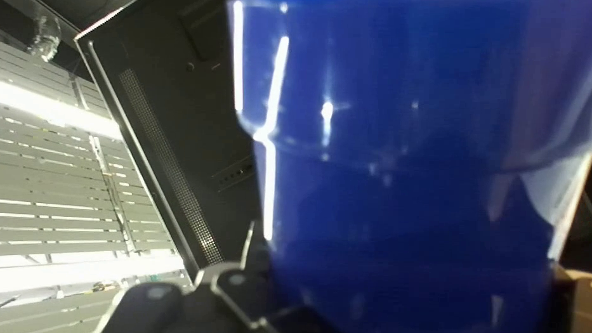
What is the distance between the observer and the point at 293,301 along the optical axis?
117mm

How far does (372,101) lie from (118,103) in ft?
3.352

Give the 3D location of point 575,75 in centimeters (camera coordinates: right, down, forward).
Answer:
(4.7, -1.5, 7.9)

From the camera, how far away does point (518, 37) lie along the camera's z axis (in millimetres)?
74

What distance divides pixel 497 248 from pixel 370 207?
2.9cm

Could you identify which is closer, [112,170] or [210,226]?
[210,226]

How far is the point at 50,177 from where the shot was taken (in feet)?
11.068

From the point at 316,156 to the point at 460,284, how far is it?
4.4 cm

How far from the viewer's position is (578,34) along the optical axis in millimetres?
75

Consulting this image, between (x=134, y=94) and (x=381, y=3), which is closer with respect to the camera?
(x=381, y=3)

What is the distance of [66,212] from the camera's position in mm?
3373

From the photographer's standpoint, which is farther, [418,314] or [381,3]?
[418,314]

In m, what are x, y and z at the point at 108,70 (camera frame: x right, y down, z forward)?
(-0.410, -0.210, 1.028)

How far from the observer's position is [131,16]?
101.2 cm

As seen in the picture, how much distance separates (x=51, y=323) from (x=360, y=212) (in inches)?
128.87

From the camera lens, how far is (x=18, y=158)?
3191 mm

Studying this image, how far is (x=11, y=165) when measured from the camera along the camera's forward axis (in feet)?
10.238
